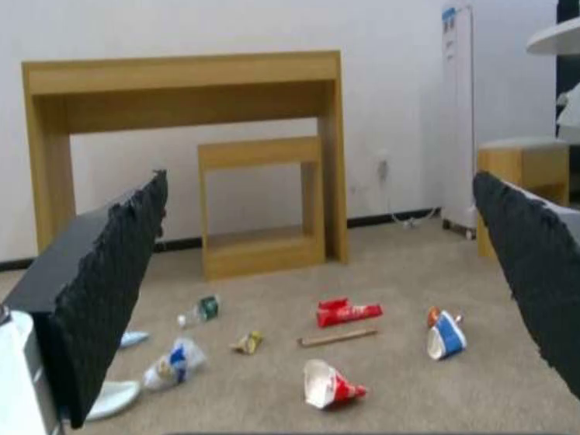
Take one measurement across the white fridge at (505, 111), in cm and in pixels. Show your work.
Actual size ≈ 61.6 cm
Edge pixels: (442, 110), (554, 112)
Size in pixels = √((554 - 442)² + (112 - 110)²) = 112 px
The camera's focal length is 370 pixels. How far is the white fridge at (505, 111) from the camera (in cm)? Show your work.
Depth = focal length · actual size / size in pixels = 370 · 61.6 / 112 = 203.5 cm
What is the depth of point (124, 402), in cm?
91.4
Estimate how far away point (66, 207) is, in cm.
181.1
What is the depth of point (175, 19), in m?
2.237
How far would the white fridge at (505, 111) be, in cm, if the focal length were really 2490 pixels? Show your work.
Depth = focal length · actual size / size in pixels = 2490 · 61.6 / 112 = 1369.5 cm
